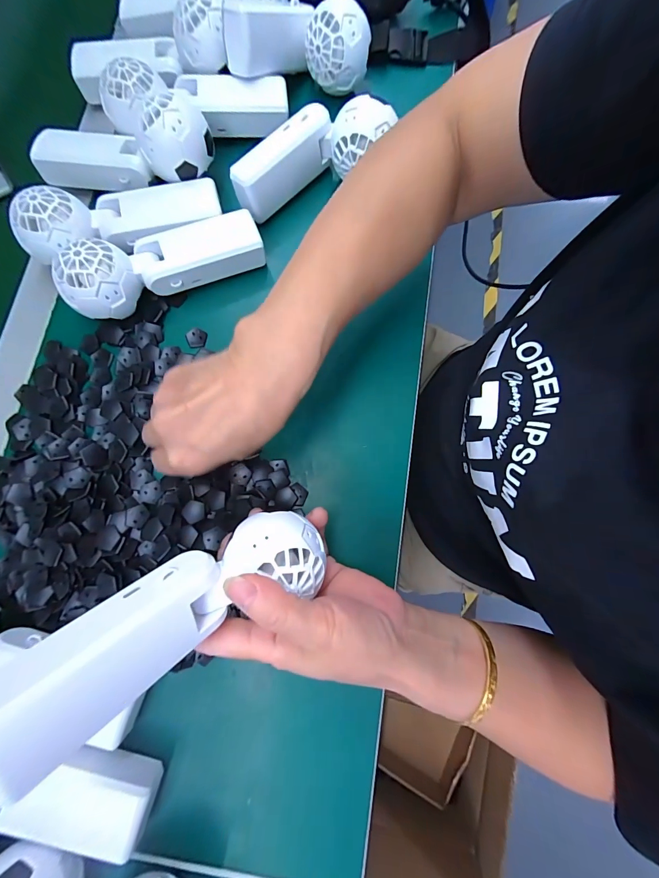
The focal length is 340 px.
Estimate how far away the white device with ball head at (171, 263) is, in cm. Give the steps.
Edge pixels: (55, 288), (264, 249)
True size ≈ 18.5 cm
Size in pixels = √((264 - 55)² + (288 - 249)²) = 213 px
Distance = focal length · true size / size in pixels = 340 · 18.5 / 213 = 29.5 cm
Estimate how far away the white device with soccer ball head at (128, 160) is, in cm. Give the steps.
Edge pixels: (42, 179), (208, 126)
True size ≈ 15.7 cm
Size in pixels = √((208 - 42)² + (179 - 126)²) = 174 px
Distance = focal length · true size / size in pixels = 340 · 15.7 / 174 = 30.7 cm
